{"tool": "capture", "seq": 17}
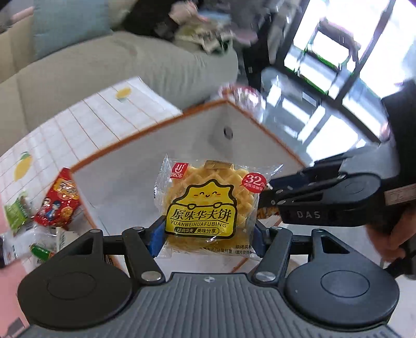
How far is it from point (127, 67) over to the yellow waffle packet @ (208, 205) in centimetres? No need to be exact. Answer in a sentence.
It comes to 63 cm.

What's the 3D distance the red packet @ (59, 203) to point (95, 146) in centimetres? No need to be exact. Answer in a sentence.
It's about 15 cm.

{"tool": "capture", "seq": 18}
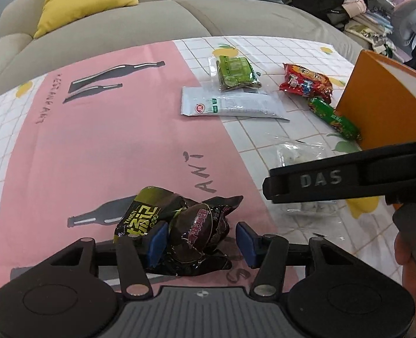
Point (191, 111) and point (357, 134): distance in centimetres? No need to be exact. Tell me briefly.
Just about 22 cm.

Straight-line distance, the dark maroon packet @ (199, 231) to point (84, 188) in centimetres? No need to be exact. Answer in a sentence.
It comes to 13 cm.

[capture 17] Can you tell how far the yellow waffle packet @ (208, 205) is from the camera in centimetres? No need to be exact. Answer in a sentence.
It's roughly 12 cm from the lens.

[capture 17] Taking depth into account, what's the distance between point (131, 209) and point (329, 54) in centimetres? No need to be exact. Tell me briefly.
Just about 197 cm.

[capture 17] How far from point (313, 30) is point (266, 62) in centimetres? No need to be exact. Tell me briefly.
Approximately 88 cm.

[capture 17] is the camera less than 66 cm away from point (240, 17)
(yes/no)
no

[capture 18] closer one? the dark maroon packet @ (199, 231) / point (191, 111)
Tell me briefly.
Closer: the dark maroon packet @ (199, 231)

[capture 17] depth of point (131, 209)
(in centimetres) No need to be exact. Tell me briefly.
Estimated at 29 cm.

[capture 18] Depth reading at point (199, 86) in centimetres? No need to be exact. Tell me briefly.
Around 30 cm.

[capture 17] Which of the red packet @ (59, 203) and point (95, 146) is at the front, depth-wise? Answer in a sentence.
It looks like the red packet @ (59, 203) is nearer.

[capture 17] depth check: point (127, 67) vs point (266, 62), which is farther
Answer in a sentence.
My answer is point (266, 62).

